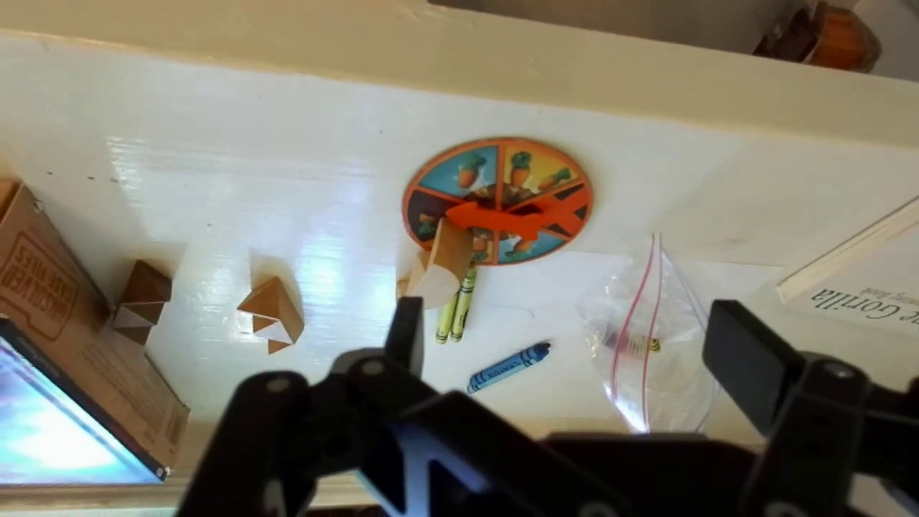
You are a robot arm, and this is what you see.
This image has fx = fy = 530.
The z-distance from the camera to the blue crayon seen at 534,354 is 402 mm.
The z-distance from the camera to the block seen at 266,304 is 304 mm.
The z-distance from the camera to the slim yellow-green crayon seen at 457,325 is 353 mm.
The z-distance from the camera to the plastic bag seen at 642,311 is 359 mm.
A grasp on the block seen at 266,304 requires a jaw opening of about 27 mm.
